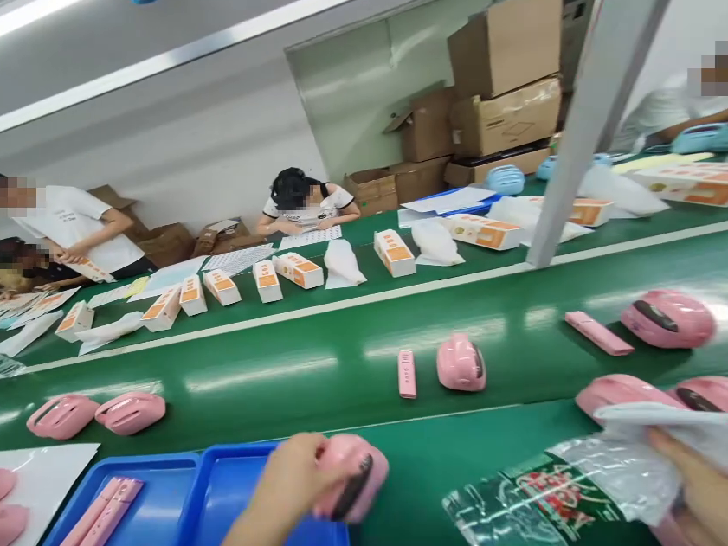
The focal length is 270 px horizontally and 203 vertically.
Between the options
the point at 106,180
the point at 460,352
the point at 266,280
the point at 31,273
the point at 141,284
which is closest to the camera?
the point at 460,352

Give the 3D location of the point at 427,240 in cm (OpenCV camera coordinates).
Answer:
(21.1, -15.0, 104.3)

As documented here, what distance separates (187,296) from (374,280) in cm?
69.4

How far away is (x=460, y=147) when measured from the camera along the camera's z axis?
8.536ft

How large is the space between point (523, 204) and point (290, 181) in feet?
2.958

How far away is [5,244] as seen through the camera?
1249 millimetres

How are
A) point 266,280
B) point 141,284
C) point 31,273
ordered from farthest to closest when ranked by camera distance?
point 31,273 → point 141,284 → point 266,280

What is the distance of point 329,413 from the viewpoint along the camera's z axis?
62.7cm

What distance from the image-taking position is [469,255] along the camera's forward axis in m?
0.972

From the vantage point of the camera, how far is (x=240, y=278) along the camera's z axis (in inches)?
40.51

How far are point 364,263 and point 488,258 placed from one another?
38.3 cm

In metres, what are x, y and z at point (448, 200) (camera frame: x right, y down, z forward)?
(0.351, -0.420, 1.325)

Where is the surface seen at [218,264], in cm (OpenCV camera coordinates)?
(-71.6, -5.8, 122.8)

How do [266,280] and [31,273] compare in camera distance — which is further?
[31,273]

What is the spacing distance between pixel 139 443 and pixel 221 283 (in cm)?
63.7

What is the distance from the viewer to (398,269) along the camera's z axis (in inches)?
35.91

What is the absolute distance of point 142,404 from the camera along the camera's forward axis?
513mm

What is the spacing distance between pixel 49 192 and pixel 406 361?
6.058 feet

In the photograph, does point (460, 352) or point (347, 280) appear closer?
point (460, 352)

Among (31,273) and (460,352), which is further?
(31,273)

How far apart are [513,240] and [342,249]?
539 mm

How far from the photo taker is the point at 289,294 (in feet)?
3.045

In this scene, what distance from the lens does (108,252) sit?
125.3cm
